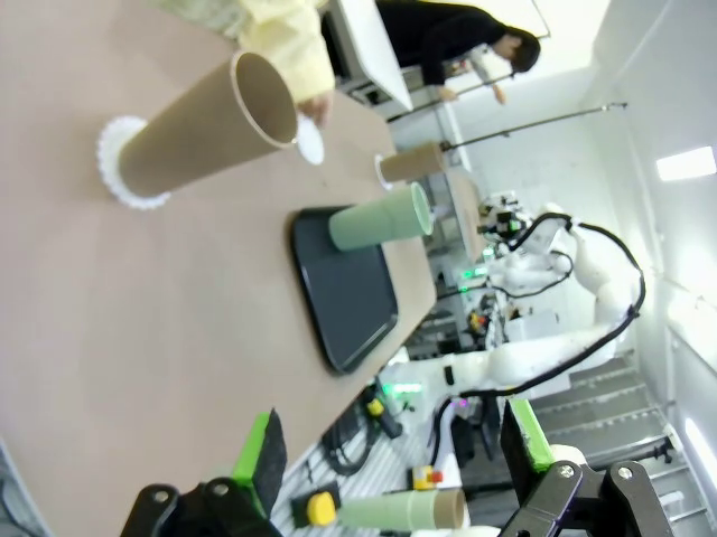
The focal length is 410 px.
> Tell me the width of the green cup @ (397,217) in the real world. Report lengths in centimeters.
7.0
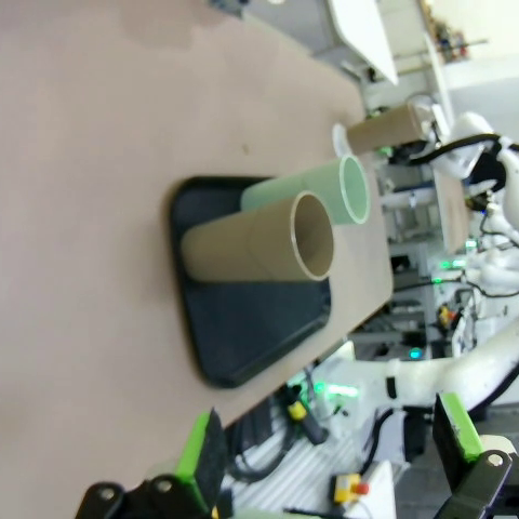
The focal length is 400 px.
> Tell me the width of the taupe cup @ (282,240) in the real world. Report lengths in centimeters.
7.0
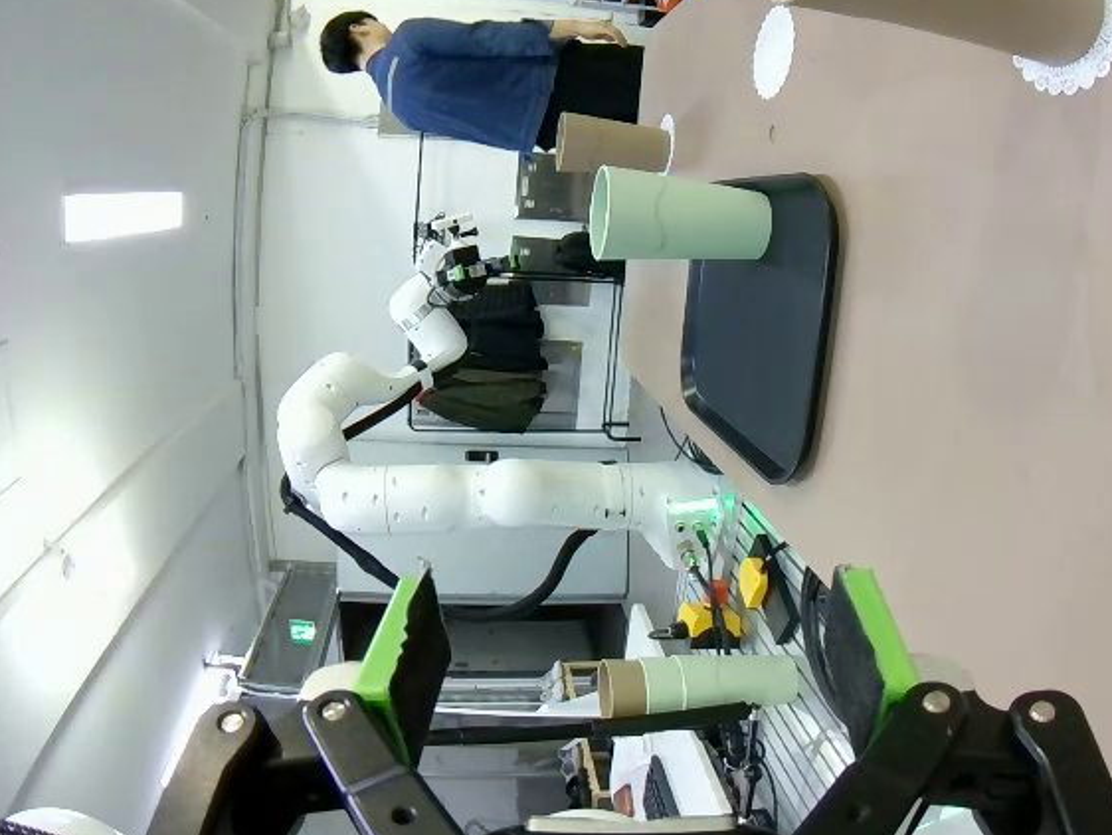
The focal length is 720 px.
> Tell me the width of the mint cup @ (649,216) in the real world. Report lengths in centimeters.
7.2
